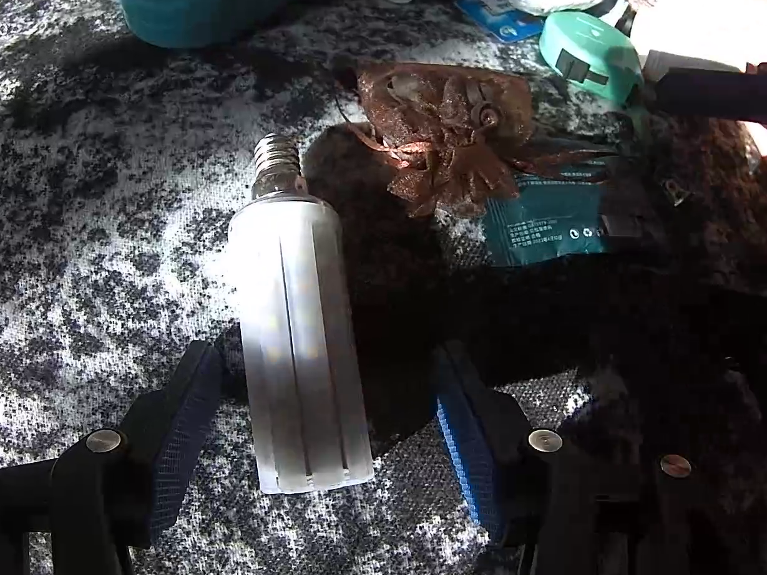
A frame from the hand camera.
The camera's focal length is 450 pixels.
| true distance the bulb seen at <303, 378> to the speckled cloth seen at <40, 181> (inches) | 4.4 |
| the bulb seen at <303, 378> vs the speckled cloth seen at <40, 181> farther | speckled cloth |
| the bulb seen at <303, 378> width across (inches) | 1.0 |
